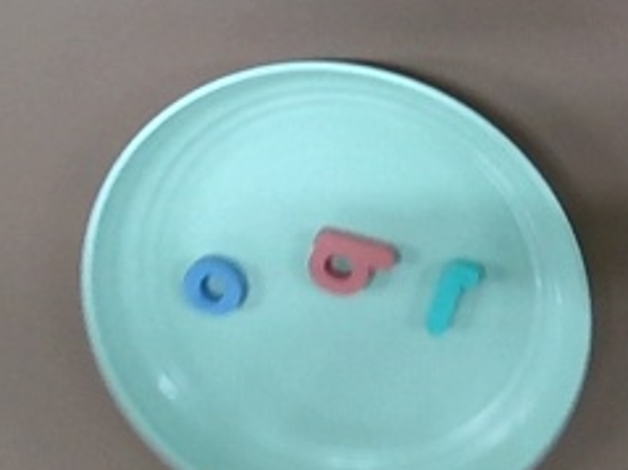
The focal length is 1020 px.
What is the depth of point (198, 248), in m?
0.415
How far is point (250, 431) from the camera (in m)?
0.432
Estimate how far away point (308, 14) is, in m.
0.386
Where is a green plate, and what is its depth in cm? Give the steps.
Pixel: (379, 410)
Edge pixels: (85, 300), (589, 300)
Apparent size = 589 - 85 = 504 px
Real size ≈ 19.7 cm
Depth = focal length · real size / apparent size = 1020 · 19.7 / 504 = 39.9 cm
